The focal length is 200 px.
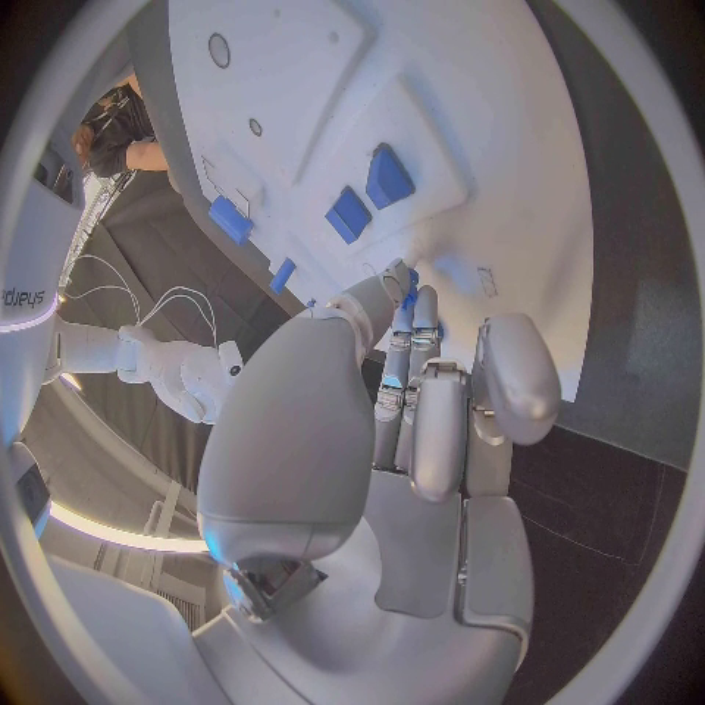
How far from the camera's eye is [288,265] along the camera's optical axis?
0.768ft

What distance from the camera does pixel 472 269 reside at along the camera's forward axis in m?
0.106

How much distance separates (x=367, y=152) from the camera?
3.12 inches

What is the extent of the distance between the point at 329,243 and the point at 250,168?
0.327 feet

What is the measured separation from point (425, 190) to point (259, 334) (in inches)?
51.94

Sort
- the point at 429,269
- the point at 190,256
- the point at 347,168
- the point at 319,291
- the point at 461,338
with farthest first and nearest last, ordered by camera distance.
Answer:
the point at 190,256, the point at 319,291, the point at 461,338, the point at 429,269, the point at 347,168

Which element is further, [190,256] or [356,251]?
[190,256]

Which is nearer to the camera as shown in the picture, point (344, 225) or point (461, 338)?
point (344, 225)

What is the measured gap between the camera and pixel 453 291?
0.132 m

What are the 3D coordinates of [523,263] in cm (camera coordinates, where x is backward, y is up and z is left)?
(-7.7, 3.8, -8.8)

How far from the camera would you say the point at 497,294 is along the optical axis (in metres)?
0.106

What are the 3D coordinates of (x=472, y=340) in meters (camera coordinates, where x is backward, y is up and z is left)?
(-0.159, 0.011, -0.104)

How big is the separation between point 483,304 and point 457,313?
0.092 ft

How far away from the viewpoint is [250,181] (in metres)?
0.148

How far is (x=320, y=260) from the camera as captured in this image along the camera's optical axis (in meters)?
0.213

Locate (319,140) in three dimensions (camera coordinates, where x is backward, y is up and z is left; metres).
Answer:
(-0.089, 0.101, 0.021)

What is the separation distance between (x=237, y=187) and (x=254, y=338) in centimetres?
119.4

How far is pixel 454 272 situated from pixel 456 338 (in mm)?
71

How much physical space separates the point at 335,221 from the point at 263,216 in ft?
0.519

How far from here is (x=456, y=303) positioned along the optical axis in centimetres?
14.0

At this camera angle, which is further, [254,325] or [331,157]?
[254,325]

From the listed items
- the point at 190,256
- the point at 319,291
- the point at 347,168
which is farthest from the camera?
the point at 190,256

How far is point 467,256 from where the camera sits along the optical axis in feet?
0.331
